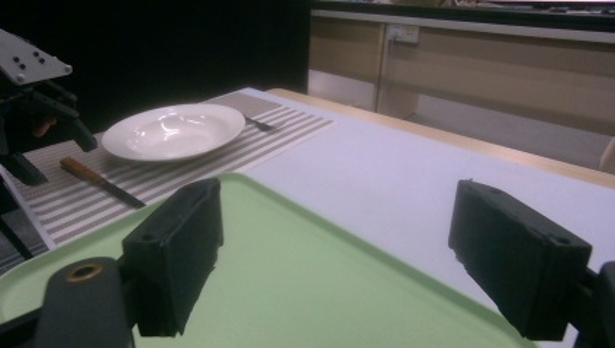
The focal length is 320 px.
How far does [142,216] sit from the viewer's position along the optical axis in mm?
356

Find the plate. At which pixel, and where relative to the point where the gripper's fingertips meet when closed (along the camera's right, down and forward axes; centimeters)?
(174, 131), offset (-23.5, -7.9, 42.7)

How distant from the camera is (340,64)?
131.4cm

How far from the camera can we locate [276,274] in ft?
0.958

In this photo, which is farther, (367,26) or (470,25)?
(367,26)

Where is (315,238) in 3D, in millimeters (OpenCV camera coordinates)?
(9, 68, 332)

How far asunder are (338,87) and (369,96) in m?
0.148

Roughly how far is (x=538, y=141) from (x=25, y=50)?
125.3 cm

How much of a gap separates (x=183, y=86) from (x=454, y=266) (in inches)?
29.90

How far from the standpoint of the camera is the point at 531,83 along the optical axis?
957mm

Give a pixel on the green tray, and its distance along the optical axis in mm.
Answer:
[305, 283], 283 mm

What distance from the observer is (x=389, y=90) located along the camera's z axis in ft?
4.070

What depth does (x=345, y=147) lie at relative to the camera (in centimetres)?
51.7

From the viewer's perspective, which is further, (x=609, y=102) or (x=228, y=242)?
(x=609, y=102)

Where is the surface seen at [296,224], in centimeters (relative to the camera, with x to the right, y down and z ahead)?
(-1.1, 5.6, 35.2)

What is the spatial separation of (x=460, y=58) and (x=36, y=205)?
115.3cm

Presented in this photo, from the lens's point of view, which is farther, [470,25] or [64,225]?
[470,25]

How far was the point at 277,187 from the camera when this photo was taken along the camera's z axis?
421mm

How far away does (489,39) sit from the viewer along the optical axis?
974mm
